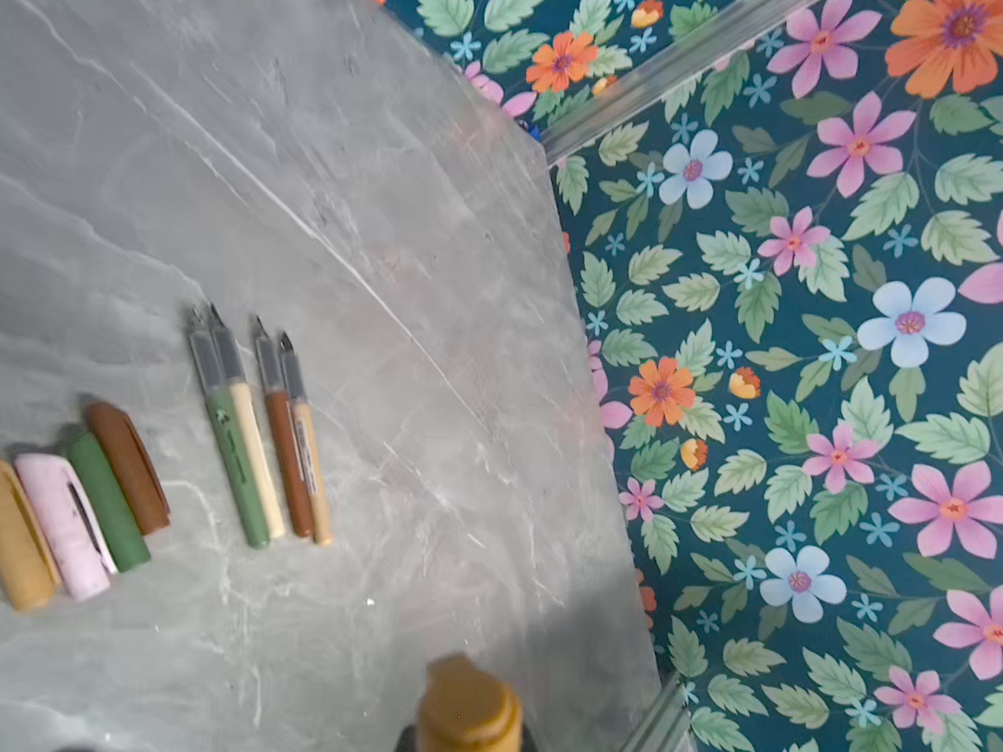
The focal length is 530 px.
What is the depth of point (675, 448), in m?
0.723
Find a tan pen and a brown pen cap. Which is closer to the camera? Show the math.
Tan pen: at (289, 355), depth ≈ 31.7 cm
Brown pen cap: at (110, 424), depth ≈ 23.2 cm
Compare the depths: 23.2 < 31.7
Closer to the camera: brown pen cap
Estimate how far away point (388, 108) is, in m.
0.464
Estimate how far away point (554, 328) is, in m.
0.644
